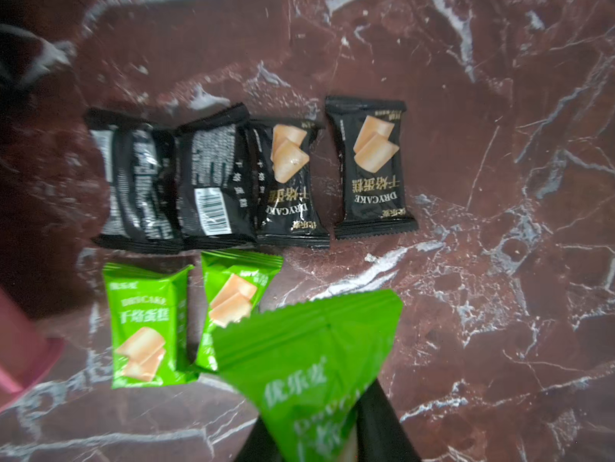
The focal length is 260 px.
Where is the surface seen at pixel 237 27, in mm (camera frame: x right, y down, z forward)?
(-44, -123, 170)

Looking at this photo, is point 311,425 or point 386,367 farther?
point 386,367

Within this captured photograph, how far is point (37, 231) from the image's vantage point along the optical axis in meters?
0.181

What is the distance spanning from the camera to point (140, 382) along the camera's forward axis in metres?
0.173

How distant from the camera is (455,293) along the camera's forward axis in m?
0.191

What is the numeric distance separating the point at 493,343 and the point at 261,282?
186mm

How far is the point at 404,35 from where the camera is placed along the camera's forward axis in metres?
0.171

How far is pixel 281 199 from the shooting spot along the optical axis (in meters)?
0.155

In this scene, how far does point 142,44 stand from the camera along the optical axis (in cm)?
17.0

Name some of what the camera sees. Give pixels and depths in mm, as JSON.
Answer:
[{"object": "green packet", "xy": [312, 360], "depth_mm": 64}]

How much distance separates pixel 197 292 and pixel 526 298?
24.8 centimetres

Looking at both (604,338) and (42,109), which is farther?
(604,338)

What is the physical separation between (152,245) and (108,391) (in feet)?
0.354

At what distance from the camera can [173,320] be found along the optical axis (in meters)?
0.170

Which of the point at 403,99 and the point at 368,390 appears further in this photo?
the point at 403,99

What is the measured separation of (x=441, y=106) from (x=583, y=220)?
0.142 metres

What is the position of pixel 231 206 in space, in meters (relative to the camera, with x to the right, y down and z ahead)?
(-0.044, -0.013, 0.154)

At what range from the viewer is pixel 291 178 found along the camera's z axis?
0.498ft
